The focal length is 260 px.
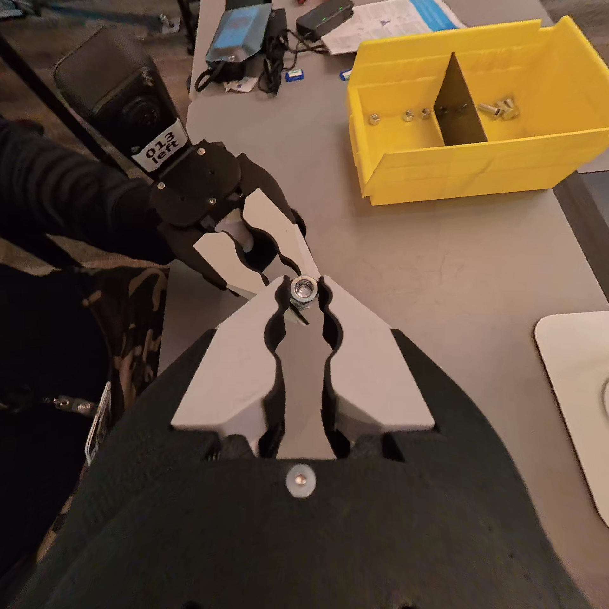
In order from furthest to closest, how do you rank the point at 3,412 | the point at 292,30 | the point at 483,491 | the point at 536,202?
the point at 292,30 > the point at 536,202 > the point at 3,412 > the point at 483,491

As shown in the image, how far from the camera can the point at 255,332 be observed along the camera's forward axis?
92 millimetres

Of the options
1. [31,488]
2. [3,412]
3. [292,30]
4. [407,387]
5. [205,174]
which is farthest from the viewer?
[292,30]

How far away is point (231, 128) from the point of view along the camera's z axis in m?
0.465

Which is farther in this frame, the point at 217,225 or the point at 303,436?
the point at 303,436

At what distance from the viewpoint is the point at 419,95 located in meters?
0.417

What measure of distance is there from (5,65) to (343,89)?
284.6 cm

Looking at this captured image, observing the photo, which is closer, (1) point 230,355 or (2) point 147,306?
(1) point 230,355

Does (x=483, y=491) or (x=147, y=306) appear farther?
(x=147, y=306)

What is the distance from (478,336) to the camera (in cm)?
31.7

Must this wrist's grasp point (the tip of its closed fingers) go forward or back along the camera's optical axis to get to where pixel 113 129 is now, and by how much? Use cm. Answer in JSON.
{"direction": "back", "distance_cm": 1.9}

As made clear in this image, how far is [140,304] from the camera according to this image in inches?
14.64

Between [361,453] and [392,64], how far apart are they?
518 mm

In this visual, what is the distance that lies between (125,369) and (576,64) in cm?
71.7

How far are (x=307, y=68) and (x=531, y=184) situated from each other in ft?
1.525

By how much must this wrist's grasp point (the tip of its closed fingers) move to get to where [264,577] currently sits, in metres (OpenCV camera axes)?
(-0.007, 0.056, -0.114)

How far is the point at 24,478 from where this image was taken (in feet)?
0.784

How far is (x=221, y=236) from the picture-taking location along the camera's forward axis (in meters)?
0.190

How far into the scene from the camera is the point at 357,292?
0.346m

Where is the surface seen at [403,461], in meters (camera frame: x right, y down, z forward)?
(0.022, 0.035, 0.057)

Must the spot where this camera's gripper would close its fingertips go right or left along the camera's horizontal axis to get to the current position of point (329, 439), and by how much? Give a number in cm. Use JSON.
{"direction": "right", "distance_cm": 2.7}

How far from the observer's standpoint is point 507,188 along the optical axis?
1.210ft

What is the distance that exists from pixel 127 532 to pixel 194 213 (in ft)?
0.617

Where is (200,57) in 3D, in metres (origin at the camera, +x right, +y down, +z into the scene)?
(-0.225, -0.533, 0.552)

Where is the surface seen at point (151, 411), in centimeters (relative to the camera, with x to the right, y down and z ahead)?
(-3.9, 2.7, 6.6)

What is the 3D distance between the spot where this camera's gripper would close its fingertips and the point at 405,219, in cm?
29.2

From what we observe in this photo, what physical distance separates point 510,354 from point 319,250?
273 mm
